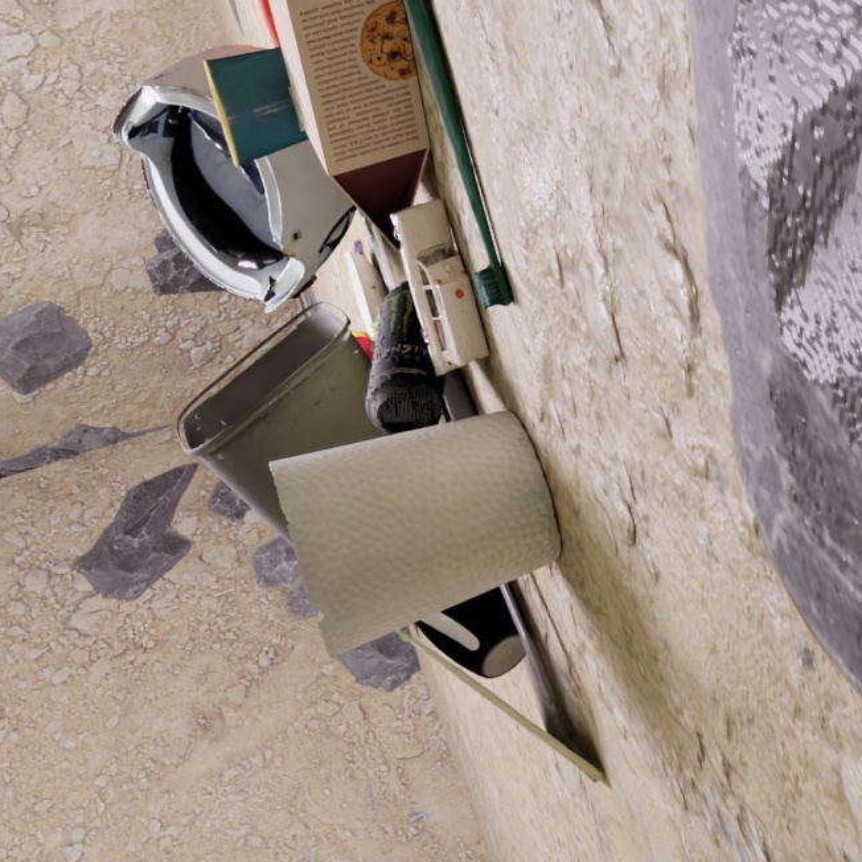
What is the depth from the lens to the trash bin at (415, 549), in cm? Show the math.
Edge pixels: (297, 560), (547, 481)
Actual size across the line of sight ≈ 17.1 cm
Apparent size = √((547 - 297)² + (560 - 481)²) = 262 px
Focal length ≈ 1210 px
Depth = focal length × actual size / apparent size = 1210 × 17.1 / 262 = 79.0 cm
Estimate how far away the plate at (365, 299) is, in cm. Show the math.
Edge pixels: (349, 250), (375, 336)
Actual size across the line of sight ≈ 9.7 cm
Apparent size = √((375 - 349)² + (336 - 250)²) = 90 px
Depth = focal length × actual size / apparent size = 1210 × 9.7 / 90 = 130.4 cm
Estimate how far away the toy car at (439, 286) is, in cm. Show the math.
Edge pixels: (414, 204), (466, 365)
Actual size across the line of sight ≈ 11.1 cm
Apparent size = √((466 - 414)² + (365 - 204)²) = 169 px
Depth = focal length × actual size / apparent size = 1210 × 11.1 / 169 = 79.5 cm
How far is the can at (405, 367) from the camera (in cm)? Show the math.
Edge pixels: (397, 285), (425, 427)
Actual size across the line of sight ≈ 10.3 cm
Apparent size = √((425 - 397)² + (427 - 285)²) = 145 px
Depth = focal length × actual size / apparent size = 1210 × 10.3 / 145 = 86.0 cm
